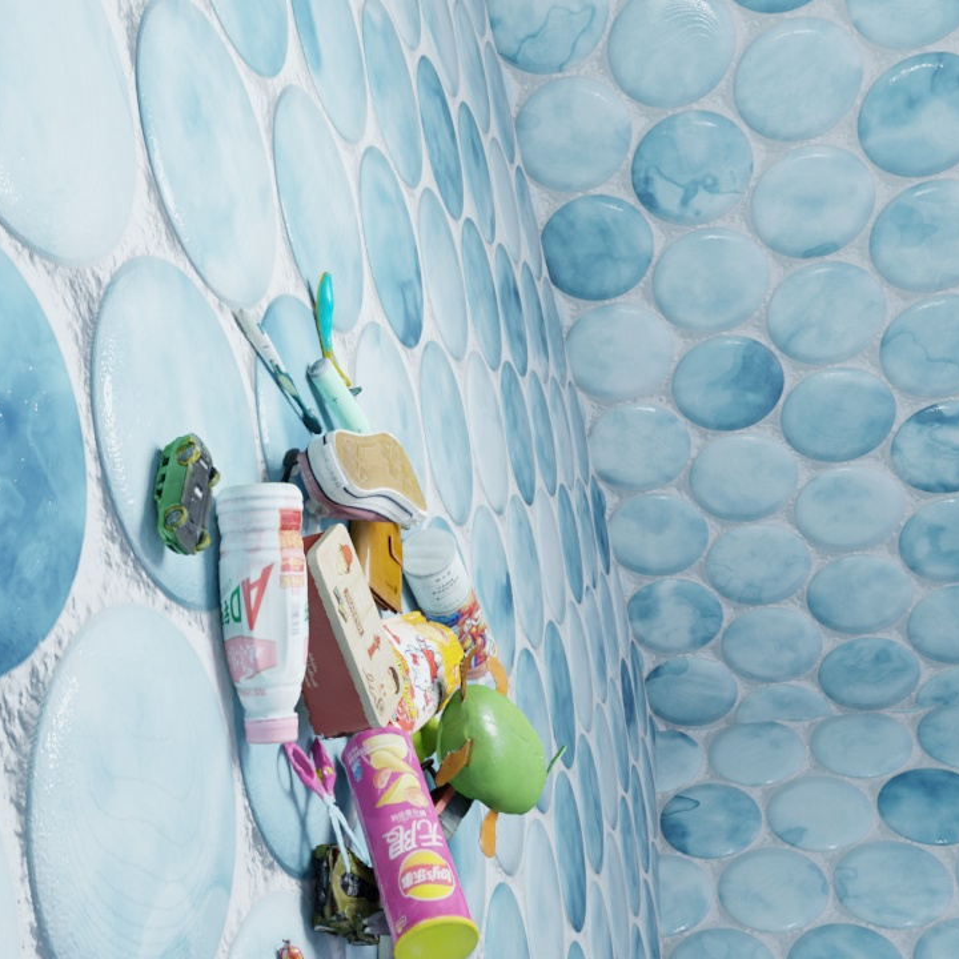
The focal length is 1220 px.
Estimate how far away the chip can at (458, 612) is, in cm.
147.0
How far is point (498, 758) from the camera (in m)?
1.254
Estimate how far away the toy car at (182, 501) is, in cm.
87.0
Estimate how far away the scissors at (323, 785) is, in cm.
102.3
